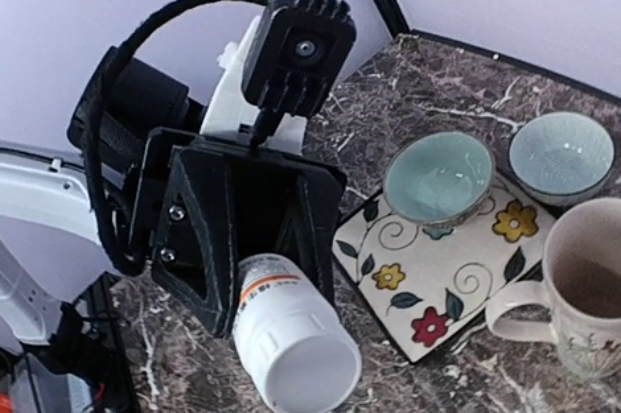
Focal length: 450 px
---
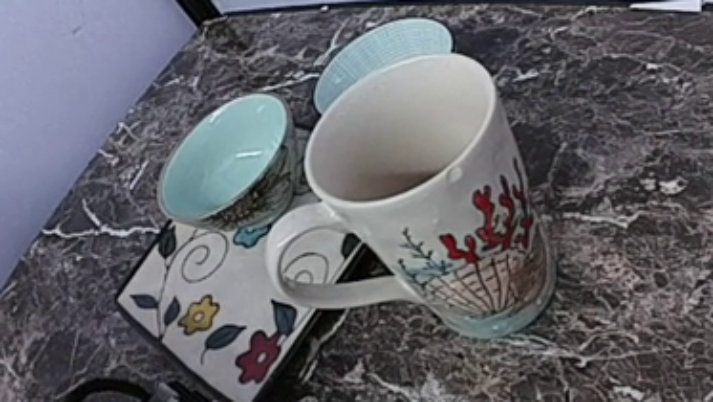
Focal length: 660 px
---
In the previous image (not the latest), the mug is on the right.
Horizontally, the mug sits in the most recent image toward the right.
